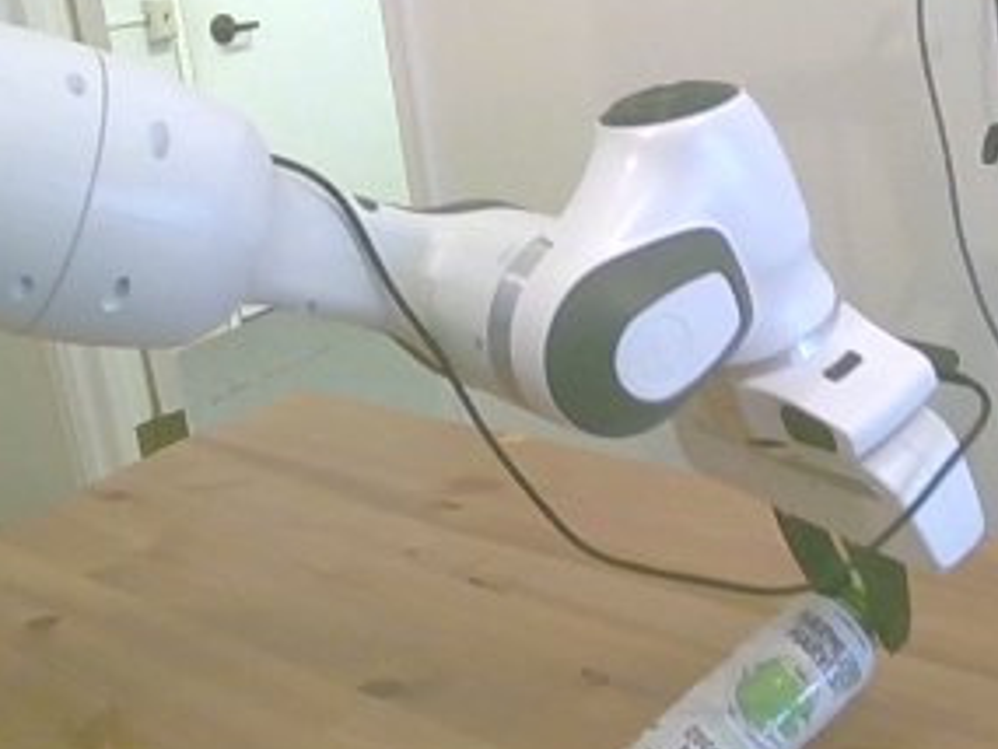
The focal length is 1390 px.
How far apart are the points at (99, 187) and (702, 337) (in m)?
0.28
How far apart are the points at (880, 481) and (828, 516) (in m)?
0.08
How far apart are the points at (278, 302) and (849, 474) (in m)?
0.29
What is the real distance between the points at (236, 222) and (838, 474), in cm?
35.1
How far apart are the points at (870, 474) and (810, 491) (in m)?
0.08
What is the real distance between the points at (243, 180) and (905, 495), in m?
0.34
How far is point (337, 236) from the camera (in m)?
0.65
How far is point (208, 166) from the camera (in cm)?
49.3
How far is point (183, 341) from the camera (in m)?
0.52
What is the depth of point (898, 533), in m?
0.68
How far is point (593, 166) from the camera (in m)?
0.65
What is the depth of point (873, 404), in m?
0.65
